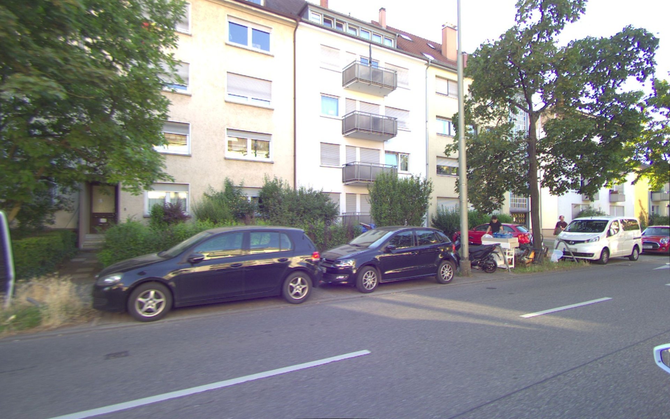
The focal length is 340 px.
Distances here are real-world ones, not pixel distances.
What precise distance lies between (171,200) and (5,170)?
27.1 feet

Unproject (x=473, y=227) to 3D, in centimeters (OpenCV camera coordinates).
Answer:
(832, 91, 2112)

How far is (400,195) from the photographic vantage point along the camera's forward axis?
44.0ft

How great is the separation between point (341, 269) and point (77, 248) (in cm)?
1160

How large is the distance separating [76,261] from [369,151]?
1559 cm

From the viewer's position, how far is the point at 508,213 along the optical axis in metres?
28.0

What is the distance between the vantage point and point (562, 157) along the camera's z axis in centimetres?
1599

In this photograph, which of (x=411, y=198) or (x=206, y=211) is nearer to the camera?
(x=411, y=198)

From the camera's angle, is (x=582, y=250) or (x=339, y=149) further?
(x=339, y=149)

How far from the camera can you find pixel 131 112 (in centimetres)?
856

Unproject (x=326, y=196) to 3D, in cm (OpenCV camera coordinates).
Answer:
(-52, -74, 1638)

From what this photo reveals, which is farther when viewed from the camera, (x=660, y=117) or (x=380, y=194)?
(x=660, y=117)

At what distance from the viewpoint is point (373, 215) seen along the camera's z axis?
42.7ft

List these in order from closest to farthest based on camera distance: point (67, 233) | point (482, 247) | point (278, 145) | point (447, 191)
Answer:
point (482, 247)
point (67, 233)
point (278, 145)
point (447, 191)

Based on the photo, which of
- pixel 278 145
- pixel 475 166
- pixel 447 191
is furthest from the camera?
pixel 447 191

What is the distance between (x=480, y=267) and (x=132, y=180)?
1008 centimetres

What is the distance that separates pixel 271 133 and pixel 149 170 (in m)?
10.4

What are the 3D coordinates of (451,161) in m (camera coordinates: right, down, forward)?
(8.31, -3.56, 25.13)

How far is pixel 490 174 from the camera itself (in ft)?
43.9

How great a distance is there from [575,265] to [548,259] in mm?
1011

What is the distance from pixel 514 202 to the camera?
28647 mm

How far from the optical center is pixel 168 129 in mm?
15740

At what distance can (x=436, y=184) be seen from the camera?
24.1m
